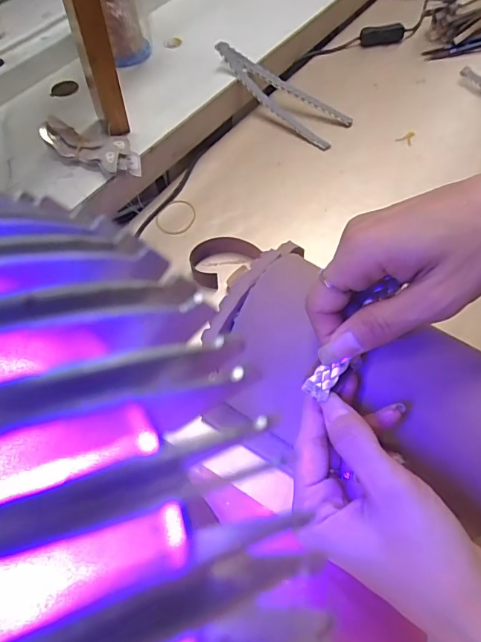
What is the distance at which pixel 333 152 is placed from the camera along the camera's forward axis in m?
0.52

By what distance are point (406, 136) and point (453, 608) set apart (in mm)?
495

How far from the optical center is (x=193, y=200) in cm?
48.1

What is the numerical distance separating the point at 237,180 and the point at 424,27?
0.39m

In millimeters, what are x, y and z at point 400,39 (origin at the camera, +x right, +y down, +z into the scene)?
(226, -395, 627)

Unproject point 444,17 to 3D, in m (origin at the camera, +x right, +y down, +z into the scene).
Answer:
(0.278, -0.410, 0.605)

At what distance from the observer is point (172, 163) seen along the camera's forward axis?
50.9 centimetres

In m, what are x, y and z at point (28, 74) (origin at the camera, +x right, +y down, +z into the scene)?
(-0.257, -0.297, 0.532)

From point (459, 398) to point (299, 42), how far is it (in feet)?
1.88

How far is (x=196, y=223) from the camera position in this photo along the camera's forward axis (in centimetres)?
46.5

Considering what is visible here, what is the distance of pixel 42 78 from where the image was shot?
1.779 ft

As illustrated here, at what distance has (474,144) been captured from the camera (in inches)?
20.27

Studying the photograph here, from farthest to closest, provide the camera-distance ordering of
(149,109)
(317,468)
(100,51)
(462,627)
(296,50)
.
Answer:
1. (296,50)
2. (149,109)
3. (100,51)
4. (317,468)
5. (462,627)

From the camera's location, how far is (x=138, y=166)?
1.530 ft

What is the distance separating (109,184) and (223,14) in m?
0.44

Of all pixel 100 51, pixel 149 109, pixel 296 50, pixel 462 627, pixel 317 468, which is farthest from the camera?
pixel 296 50

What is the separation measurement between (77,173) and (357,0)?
529 millimetres

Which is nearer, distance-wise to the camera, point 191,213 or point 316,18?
point 191,213

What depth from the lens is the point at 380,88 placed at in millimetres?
578

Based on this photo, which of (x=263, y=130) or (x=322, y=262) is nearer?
(x=322, y=262)

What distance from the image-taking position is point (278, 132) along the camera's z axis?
537mm

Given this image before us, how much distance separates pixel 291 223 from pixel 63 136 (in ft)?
0.85

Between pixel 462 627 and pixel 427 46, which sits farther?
pixel 427 46
